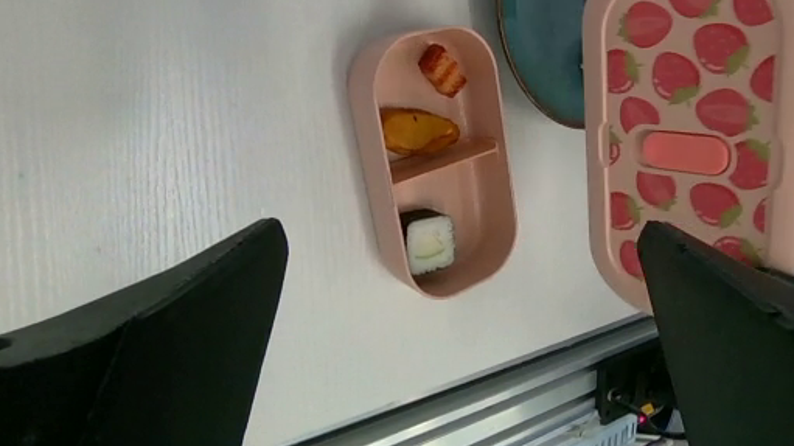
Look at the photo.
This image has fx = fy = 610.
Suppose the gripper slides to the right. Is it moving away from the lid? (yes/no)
No
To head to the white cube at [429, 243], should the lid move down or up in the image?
down
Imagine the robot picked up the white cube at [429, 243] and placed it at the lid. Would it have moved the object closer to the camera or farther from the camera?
closer
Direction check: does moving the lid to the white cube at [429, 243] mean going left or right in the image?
left
